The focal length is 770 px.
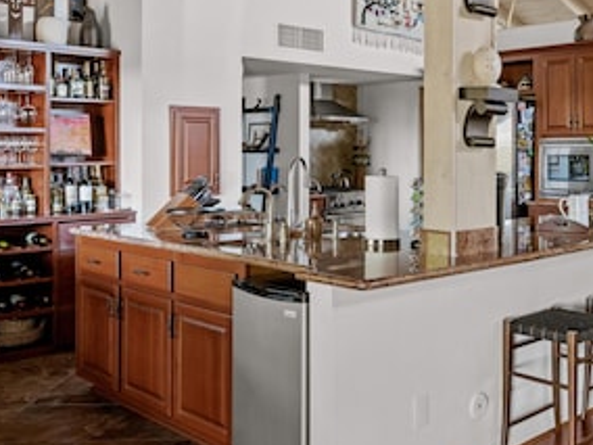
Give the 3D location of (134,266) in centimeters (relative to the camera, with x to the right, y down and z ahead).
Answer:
(-76, 20, 386)

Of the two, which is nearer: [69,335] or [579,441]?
[579,441]

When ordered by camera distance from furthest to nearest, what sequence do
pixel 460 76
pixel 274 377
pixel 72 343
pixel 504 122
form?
pixel 504 122 → pixel 72 343 → pixel 460 76 → pixel 274 377

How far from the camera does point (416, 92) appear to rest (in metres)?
9.01

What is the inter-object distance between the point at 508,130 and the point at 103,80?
136 inches

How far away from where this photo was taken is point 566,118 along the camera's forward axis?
6191mm

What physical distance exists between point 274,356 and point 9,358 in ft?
10.0

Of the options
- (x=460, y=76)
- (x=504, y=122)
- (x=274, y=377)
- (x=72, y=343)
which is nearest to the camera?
(x=274, y=377)

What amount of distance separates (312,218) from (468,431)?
1.32 meters

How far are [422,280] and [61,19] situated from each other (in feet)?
13.5

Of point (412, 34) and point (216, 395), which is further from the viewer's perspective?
point (412, 34)

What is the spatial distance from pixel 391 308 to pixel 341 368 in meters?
0.29

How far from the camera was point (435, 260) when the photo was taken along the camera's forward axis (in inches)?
119

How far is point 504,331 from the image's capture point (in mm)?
3271

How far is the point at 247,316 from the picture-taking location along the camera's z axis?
300cm

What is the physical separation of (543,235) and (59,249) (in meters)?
3.38

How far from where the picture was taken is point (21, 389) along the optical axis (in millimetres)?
4672

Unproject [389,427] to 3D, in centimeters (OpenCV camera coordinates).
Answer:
(35, 75, 289)

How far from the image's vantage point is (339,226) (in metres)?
4.04

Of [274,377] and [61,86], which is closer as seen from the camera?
[274,377]

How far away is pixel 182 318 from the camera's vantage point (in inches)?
138

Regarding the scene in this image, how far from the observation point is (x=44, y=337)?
18.3ft

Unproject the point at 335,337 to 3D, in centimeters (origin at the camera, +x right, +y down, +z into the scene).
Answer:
(14, 39, 268)
